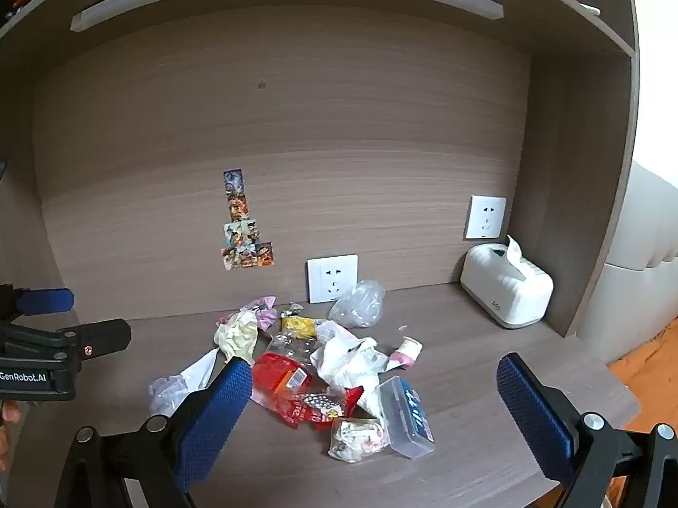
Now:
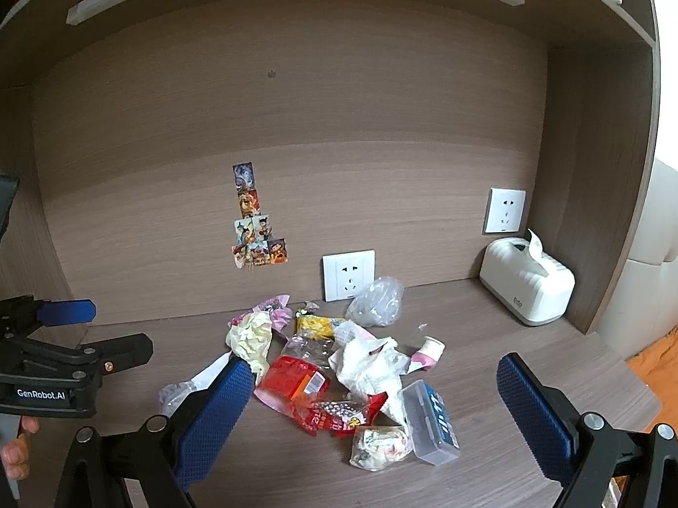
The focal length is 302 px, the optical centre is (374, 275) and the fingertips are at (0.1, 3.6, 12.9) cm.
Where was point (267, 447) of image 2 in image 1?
[251, 437]
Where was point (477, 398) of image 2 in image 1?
[454, 394]
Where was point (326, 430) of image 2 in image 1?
[307, 422]
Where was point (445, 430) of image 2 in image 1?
[419, 424]
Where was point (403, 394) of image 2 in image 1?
[380, 390]
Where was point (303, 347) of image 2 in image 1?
[287, 345]
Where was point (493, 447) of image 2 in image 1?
[468, 440]
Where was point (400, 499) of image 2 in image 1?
[378, 489]
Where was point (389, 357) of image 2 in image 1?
[369, 356]
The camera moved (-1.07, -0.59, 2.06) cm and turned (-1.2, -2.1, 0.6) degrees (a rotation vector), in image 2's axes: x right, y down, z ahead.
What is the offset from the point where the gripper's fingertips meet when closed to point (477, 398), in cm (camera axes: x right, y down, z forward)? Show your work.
Match in image 1: (454, 394)
Lens distortion: too large to triangulate
Depth by eye ≈ 33.7 cm
Right of the camera ≈ 12.8 cm
Down from the camera ≈ 15.3 cm
From the fingertips = (right, down, depth) − fingertips = (12.8, 15.3, 33.7) − (0.1, 3.6, 12.9) = (12.7, 11.7, 20.8) cm
Between the fingers? no
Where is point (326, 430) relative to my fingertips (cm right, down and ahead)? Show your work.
Match in image 1: (307, 422)
Lens distortion: large, but it mostly cancels out here
Corrected for the turn = (307, 422) rotated by (1.2, 2.1, -0.6) degrees = (321, 414)
Parallax in y = 414 − 430 = -16 px
Pixels from centre = 414 − 275 = 139 px
Depth = (focal length × move down − pixels from centre × move ahead) / parallax = (302 × (-0.59) − 139 × 2.06) / (-16) = (-178.18 − 286.34) / (-16) = -464.52 / (-16) = 29.0 cm
Right of the camera ≈ -5.1 cm
Down from the camera ≈ 16.7 cm
From the fingertips = (right, down, depth) − fingertips = (-5.1, 16.7, 29.0) − (0.1, 3.6, 12.9) = (-5.2, 13.1, 16.1) cm
Between the fingers? no
